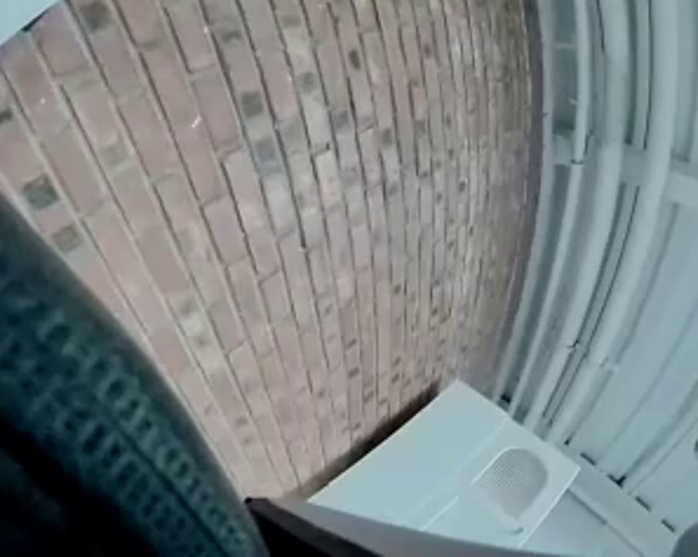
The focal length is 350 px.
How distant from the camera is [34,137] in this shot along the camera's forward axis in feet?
1.063

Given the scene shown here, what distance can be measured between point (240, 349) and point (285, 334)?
113 millimetres

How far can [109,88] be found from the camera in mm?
380

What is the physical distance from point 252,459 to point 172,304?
0.561 meters

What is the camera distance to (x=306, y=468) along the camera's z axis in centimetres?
108.8

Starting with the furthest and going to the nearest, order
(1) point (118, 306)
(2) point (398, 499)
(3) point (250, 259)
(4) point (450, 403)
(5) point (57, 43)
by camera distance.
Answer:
(4) point (450, 403)
(2) point (398, 499)
(3) point (250, 259)
(1) point (118, 306)
(5) point (57, 43)

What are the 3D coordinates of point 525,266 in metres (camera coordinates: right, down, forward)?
(0.812, -0.065, 1.726)

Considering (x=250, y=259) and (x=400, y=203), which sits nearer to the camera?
(x=250, y=259)

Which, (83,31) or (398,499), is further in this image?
(398,499)

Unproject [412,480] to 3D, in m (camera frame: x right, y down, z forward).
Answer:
(0.244, 0.637, 1.106)

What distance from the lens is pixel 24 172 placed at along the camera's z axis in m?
0.326

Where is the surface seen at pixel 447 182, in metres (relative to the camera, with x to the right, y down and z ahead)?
(0.268, -0.255, 1.011)

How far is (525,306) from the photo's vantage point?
6.081ft

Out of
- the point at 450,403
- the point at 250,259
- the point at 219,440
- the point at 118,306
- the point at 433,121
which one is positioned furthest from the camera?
the point at 450,403

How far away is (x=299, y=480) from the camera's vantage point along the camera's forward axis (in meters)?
1.094

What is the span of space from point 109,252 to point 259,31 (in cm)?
42.4

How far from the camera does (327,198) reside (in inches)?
28.53

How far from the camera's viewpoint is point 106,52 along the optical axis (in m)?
0.363

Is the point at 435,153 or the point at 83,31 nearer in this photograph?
the point at 83,31

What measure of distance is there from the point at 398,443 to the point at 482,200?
83.5 centimetres

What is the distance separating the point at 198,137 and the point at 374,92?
0.390 metres

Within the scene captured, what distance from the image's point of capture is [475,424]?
127.5cm

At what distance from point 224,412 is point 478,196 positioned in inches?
37.95
